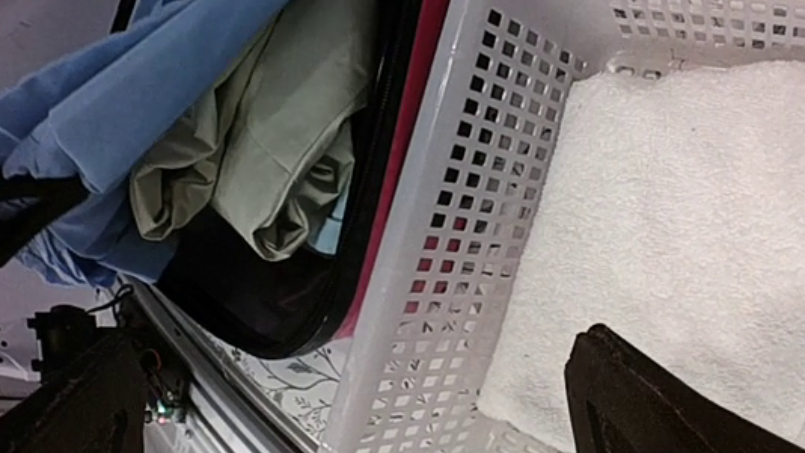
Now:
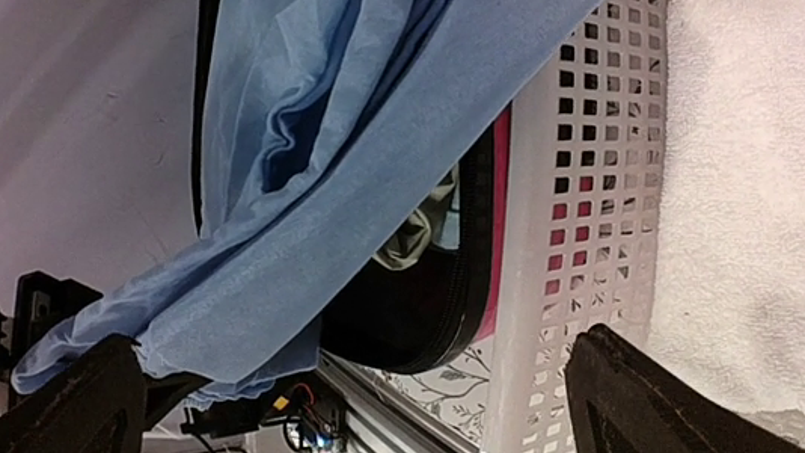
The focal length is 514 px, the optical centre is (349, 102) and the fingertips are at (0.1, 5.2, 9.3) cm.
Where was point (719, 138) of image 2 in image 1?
[587, 212]
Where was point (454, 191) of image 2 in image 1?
[338, 201]
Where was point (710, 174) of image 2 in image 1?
[572, 241]
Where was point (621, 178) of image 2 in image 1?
[492, 226]
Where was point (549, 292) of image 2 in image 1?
[407, 311]
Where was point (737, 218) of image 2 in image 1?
[588, 283]
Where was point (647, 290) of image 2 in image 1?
[494, 328]
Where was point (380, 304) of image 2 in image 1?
[246, 288]
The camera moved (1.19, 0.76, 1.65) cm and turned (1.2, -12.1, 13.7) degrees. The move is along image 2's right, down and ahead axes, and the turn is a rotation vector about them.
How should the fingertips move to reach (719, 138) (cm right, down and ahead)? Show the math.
In image 1: (587, 212)
Lens distortion: too large to triangulate
Estimated depth ≈ 17.2 cm
Right of the camera ≈ 15.1 cm
Down from the camera ≈ 1.4 cm
From the fingertips = (right, down, depth) − fingertips = (15.1, 1.4, 17.2) − (0.1, 5.2, 9.3) = (15.0, -3.8, 7.9) cm
Would closing now pinch that exact spot? no
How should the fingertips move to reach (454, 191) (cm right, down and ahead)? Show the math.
In image 1: (338, 201)
Lens distortion: too large to triangulate
Estimated depth ≈ 26.0 cm
Right of the camera = (x − centre x) × depth / focal length = (454 − 349) × 26.0 / 514 = 5.3 cm
Down from the camera = (y − centre y) × depth / focal length = (191 − 102) × 26.0 / 514 = 4.5 cm
From the fingertips = (right, down, depth) − fingertips = (5.3, 4.5, 26.0) − (0.1, 5.2, 9.3) = (5.2, -0.7, 16.7) cm
Would closing now pinch that exact spot? no
